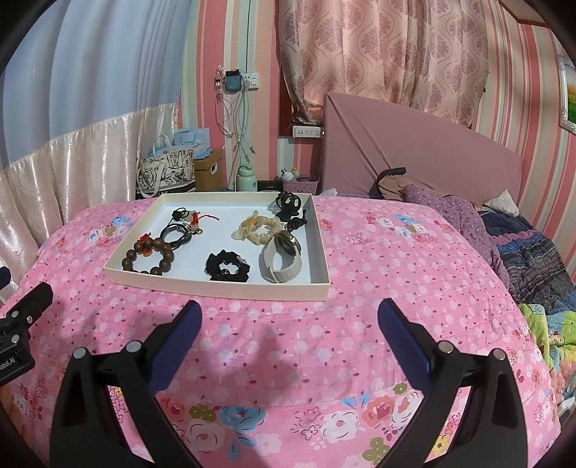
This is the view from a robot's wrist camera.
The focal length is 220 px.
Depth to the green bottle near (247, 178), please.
The camera is 1144 mm from the green bottle near (247, 178).
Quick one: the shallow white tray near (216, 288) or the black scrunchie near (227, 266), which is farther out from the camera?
The black scrunchie is more distant.
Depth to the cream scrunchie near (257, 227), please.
That's 368 mm.
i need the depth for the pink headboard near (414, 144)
Approximately 1041 mm.
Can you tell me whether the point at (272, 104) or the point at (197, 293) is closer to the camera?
Pretty sure it's the point at (197, 293).
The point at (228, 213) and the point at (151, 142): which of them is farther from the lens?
The point at (151, 142), it's more distant.
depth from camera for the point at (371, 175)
Roughly 1103 mm.
